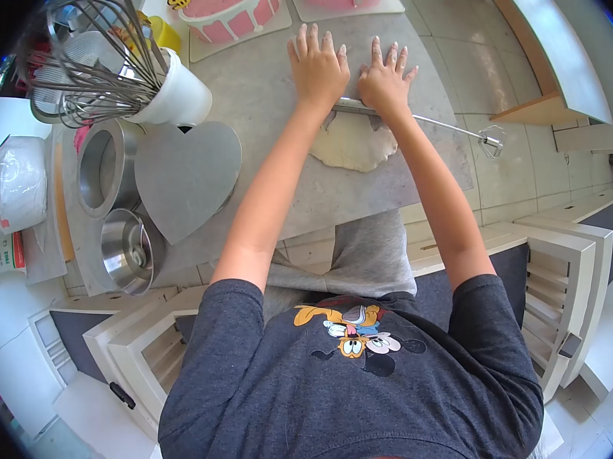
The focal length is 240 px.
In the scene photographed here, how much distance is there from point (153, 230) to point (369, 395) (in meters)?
0.369

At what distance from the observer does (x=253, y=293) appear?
0.227 meters

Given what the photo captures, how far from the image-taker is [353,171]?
34.6 cm

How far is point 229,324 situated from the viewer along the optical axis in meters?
0.192

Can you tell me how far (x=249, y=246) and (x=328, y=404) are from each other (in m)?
0.174

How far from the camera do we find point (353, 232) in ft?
1.357

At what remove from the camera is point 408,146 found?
0.266 metres

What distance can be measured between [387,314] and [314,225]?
0.173 meters

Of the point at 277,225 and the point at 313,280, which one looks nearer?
the point at 277,225

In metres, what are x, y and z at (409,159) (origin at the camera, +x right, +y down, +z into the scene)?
(0.133, -0.092, 0.277)

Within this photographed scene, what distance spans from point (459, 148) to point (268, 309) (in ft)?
1.561

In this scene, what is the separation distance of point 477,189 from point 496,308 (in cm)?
80.1

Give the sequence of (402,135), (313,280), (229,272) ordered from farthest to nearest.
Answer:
(313,280), (402,135), (229,272)

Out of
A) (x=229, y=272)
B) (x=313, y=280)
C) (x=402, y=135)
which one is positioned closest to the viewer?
(x=229, y=272)

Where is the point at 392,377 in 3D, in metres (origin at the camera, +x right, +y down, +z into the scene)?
(0.077, 0.135, 0.173)

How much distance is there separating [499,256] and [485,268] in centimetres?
46.6

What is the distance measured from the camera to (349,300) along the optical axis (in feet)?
1.205

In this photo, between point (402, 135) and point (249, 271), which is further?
point (402, 135)

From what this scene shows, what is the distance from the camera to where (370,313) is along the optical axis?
12.12 inches

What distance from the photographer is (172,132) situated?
281 millimetres

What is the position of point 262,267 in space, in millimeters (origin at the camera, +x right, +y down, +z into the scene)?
(-48, 41, 253)

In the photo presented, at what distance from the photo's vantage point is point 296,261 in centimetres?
86.1

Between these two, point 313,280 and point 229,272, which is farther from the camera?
point 313,280
